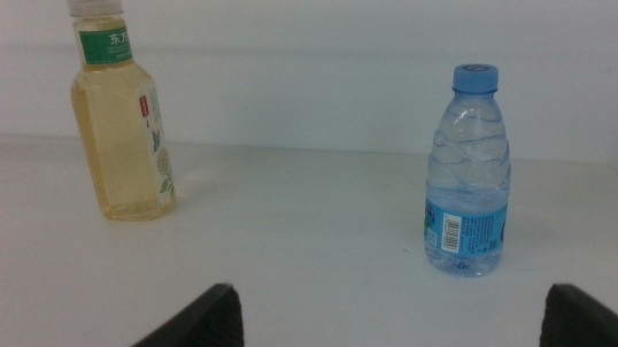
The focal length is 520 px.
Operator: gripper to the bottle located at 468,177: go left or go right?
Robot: Right
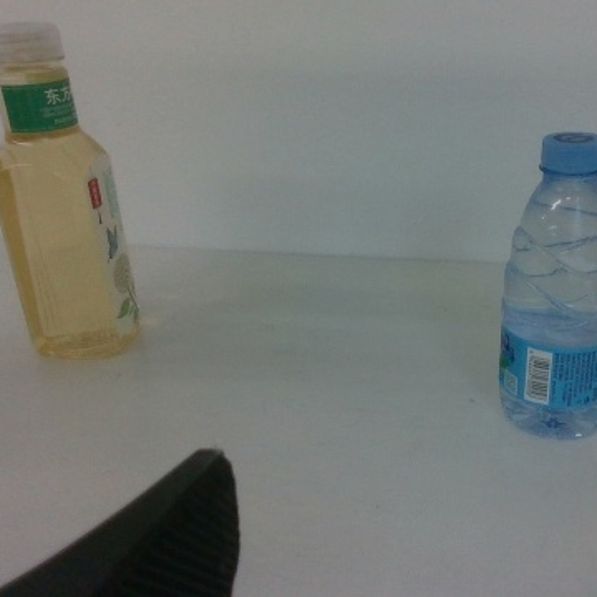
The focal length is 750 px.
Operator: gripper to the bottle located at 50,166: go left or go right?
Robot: Left
